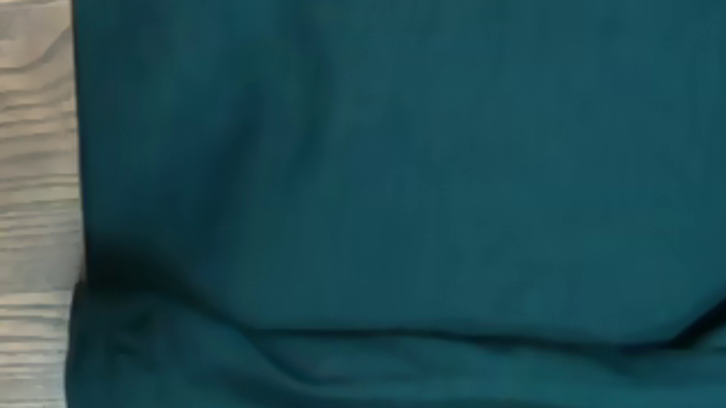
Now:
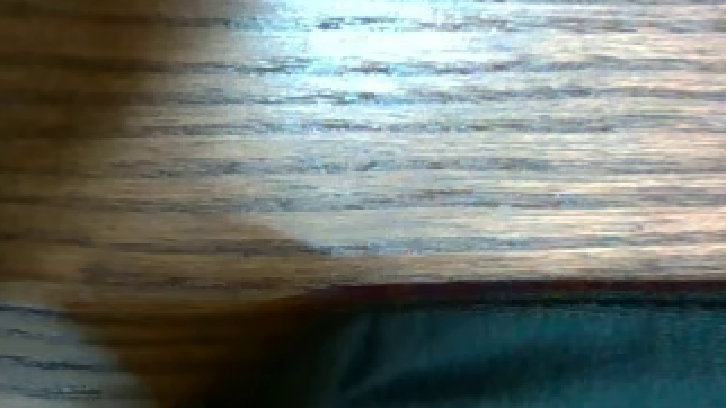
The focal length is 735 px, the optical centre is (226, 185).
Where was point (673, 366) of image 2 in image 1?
out of view
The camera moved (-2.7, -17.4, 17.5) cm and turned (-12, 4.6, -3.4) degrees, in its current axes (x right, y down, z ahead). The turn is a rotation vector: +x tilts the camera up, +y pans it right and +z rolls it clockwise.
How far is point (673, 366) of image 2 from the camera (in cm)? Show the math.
In image 1: out of view, so can't triangulate
Estimated depth ≈ 9.8 cm
